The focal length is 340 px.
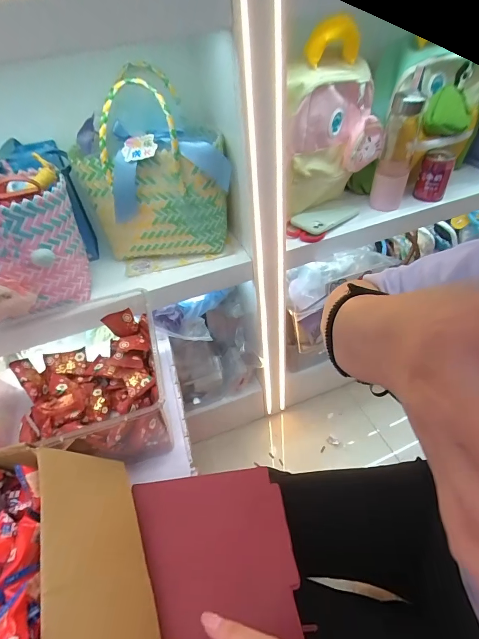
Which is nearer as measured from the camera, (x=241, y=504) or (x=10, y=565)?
(x=10, y=565)

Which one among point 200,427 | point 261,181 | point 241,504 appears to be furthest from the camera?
point 200,427

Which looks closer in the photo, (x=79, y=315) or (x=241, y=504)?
(x=241, y=504)

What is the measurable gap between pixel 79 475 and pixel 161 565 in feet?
0.445

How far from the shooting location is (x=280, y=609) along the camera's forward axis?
0.350 m

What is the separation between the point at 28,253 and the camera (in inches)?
20.79

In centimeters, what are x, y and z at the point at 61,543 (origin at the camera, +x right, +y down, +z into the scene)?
(-16.7, 21.0, 32.1)

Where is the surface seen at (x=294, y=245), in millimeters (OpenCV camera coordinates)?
(112, -150, 693)

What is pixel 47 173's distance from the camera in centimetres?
53.5

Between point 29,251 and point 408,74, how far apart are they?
725mm

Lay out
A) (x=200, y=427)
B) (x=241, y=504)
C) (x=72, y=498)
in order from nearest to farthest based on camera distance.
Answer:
(x=72, y=498)
(x=241, y=504)
(x=200, y=427)

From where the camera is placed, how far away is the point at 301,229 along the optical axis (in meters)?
0.710

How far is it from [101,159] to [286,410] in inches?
34.04

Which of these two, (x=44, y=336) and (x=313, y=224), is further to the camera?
(x=313, y=224)

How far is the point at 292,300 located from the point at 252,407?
0.418m

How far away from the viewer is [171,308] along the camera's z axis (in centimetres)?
71.0

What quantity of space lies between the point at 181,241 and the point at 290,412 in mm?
687

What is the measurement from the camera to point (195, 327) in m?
0.764

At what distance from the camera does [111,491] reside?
16.03 inches

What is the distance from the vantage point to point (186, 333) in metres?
0.745

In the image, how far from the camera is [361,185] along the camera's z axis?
0.830 m

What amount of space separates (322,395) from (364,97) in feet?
2.675

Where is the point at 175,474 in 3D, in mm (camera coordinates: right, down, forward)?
(-95, 230, 506)
